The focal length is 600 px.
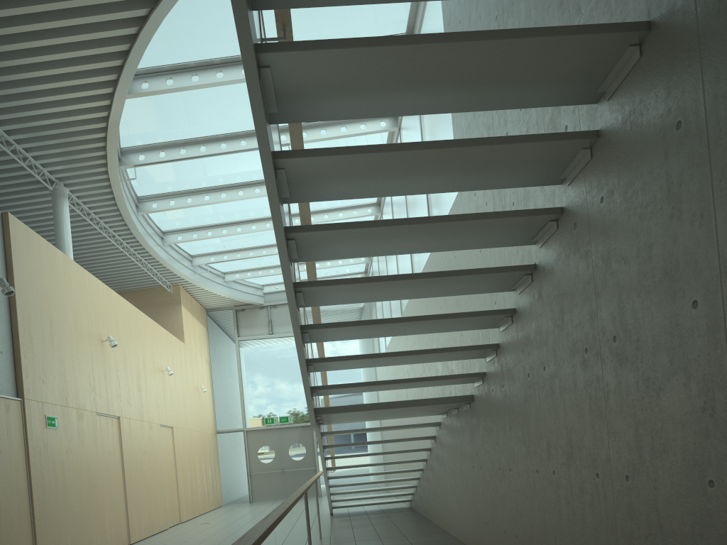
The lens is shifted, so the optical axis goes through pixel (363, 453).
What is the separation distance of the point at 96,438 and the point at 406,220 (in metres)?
6.70

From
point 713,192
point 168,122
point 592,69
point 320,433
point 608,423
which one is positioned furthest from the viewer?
point 168,122

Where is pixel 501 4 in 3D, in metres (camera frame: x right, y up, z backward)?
(0.91, 2.96, -3.97)

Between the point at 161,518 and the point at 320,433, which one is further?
the point at 161,518

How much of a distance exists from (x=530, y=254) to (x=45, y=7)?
4907mm

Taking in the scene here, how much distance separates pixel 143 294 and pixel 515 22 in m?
12.3

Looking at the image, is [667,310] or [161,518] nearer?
[667,310]

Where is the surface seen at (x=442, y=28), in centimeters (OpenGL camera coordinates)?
(76, 408, -580)

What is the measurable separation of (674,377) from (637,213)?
28.7 inches

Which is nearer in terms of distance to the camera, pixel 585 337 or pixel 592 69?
pixel 592 69

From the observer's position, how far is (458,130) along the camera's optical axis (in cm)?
538

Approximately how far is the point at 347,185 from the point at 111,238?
928cm

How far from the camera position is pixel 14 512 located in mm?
6272

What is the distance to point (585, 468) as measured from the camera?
10.8ft

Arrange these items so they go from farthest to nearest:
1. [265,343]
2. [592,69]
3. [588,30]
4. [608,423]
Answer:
[265,343] > [608,423] > [592,69] > [588,30]

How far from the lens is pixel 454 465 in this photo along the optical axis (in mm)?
6982

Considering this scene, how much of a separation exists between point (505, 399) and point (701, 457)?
98.6 inches

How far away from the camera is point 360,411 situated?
5685mm

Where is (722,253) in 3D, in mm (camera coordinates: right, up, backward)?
(1202, 668, -2020)

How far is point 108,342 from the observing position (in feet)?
30.6

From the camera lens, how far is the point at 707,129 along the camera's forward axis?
2039 mm

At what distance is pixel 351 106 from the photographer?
8.68ft

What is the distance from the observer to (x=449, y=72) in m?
2.47
